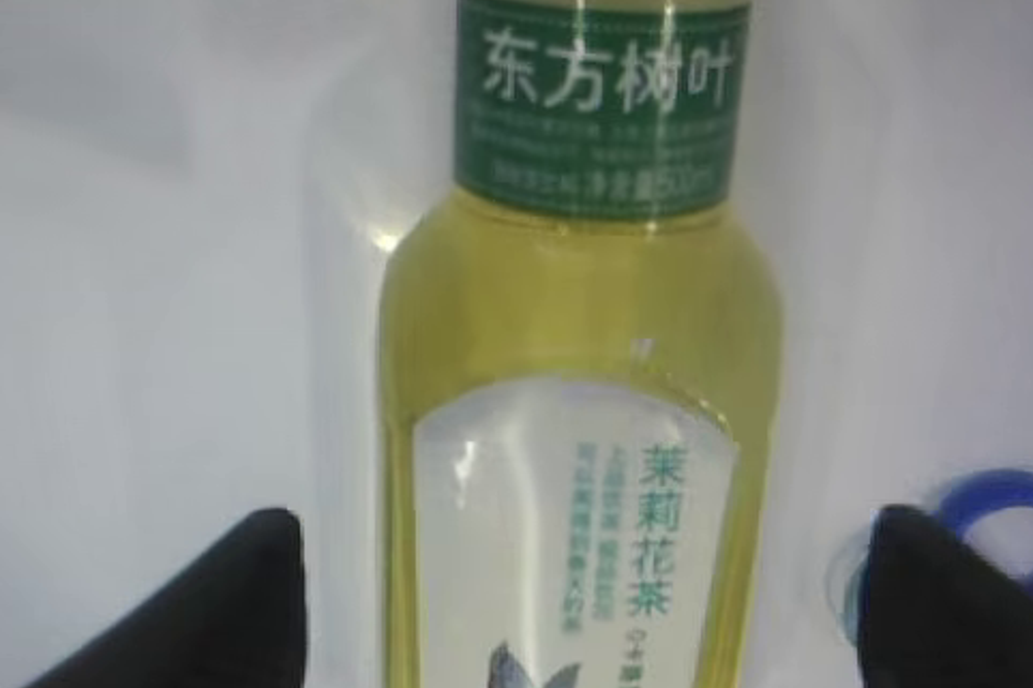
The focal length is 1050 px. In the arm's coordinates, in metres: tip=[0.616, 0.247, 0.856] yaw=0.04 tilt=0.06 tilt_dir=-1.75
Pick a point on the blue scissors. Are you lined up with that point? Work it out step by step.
Blue scissors: pixel (986, 494)
Going straight down, the gripper lands at: (583, 469)
Gap right in the image ≈ 0.082 m
Gap up in the image ≈ -0.045 m
Image right, in the arm's axes = (cos(yaw), sin(yaw)) = (cos(0.04), sin(0.04)) = (0.999, 0.040)
Image up, in the arm's axes = (-sin(yaw), cos(yaw)) = (-0.040, 0.999)
Move = gap right × image right + gap up × image up = 0.082 × (0.999, 0.040) + (-0.045) × (-0.040, 0.999) = (0.084, -0.042) m
New position = tip + move = (0.616, 0.247) + (0.084, -0.042) = (0.700, 0.205) m
Length of the move = √(0.084² + (-0.042)²) = 0.094 m
Lined up (within 0.02 m)? 0.094 ≥ 0.02, so no
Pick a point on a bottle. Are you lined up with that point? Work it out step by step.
Bottle: pixel (584, 307)
Going straight down, the gripper lands at: (583, 469)
Gap right in the image ≈ 0.000 m
Gap up in the image ≈ 0.020 m
Image right, in the arm's axes = (cos(yaw), sin(yaw)) = (cos(0.04), sin(0.04)) = (0.999, 0.040)
Image up, in the arm's axes = (-sin(yaw), cos(yaw)) = (-0.040, 0.999)
Move = gap right × image right + gap up × image up = 0.000 × (0.999, 0.040) + 0.020 × (-0.040, 0.999) = (-0.001, 0.020) m
New position = tip + move = (0.616, 0.247) + (-0.001, 0.020) = (0.615, 0.267) m
Length of the move = √((-0.001)² + 0.020²) = 0.02002 m
Lined up (within 0.02 m)? 0.02002 ≥ 0.02, so no
